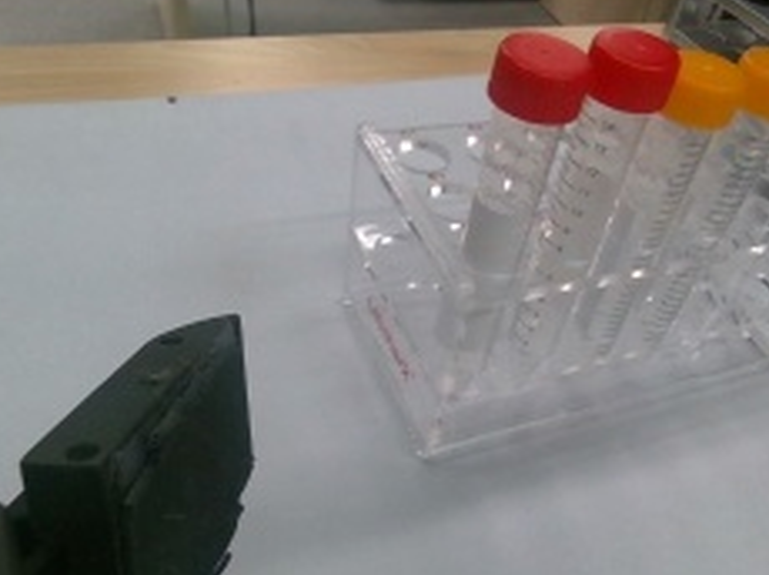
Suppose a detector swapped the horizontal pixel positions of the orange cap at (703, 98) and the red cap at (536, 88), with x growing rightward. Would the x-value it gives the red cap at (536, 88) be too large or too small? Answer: too large
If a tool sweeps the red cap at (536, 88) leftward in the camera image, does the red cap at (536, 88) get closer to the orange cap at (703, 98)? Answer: no
